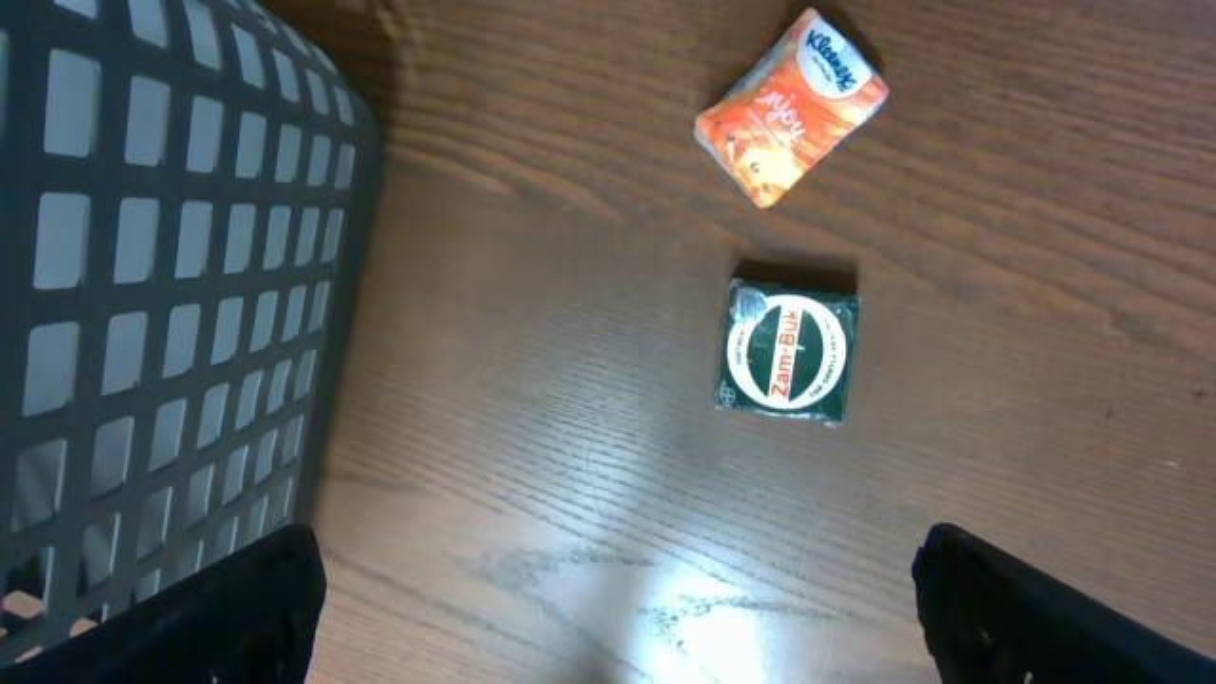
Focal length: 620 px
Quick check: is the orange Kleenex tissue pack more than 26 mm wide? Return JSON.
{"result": true}
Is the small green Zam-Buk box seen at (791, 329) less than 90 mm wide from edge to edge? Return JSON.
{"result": true}
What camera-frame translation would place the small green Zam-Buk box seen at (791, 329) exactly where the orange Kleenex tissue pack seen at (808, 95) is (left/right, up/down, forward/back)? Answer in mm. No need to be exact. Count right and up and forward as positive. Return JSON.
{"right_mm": 1, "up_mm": 102, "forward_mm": -24}
